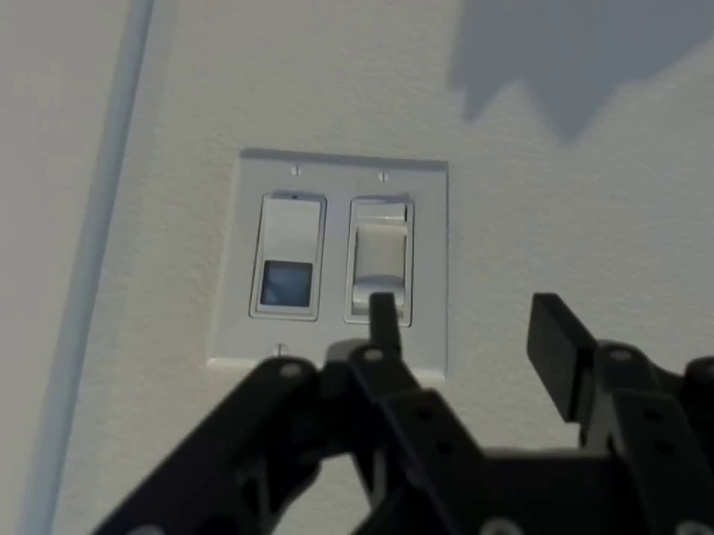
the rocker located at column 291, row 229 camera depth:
0.276 metres.
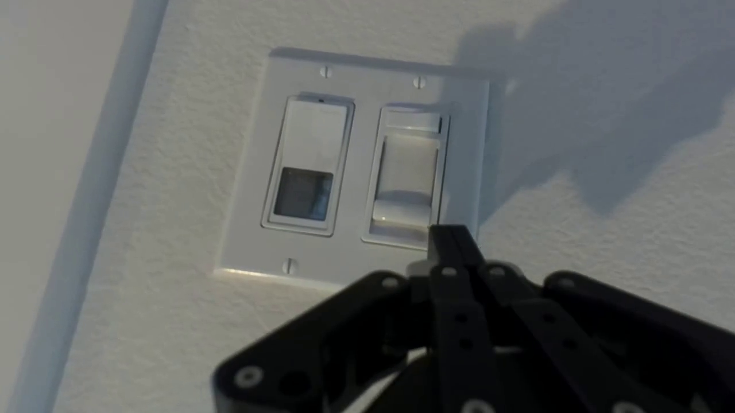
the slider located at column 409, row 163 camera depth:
0.195 metres.
